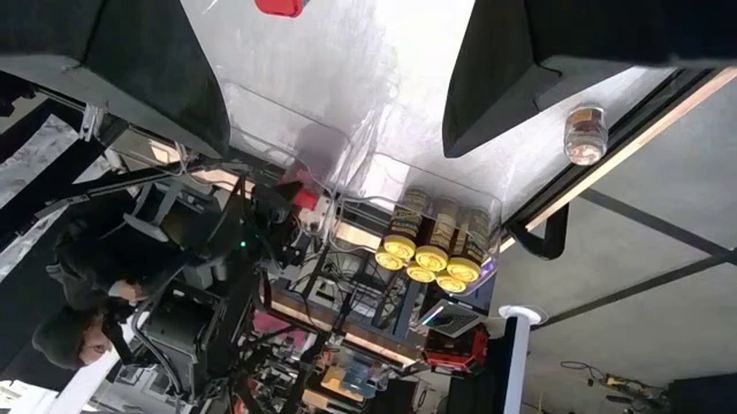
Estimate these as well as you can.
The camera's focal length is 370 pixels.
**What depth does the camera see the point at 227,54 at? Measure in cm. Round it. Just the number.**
53

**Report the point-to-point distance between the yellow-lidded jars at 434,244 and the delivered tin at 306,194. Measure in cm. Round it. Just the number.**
23

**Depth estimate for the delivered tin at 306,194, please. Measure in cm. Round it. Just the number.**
63

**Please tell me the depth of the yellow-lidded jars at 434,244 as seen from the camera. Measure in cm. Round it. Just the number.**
56

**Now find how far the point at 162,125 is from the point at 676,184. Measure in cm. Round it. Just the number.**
188

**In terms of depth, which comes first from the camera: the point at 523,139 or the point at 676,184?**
point at 523,139

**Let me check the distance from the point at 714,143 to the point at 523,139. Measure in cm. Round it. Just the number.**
129

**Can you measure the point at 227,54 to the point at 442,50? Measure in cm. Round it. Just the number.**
31

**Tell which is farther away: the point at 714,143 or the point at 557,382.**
point at 557,382

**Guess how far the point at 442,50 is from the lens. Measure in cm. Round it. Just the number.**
41

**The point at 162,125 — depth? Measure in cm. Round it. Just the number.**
8

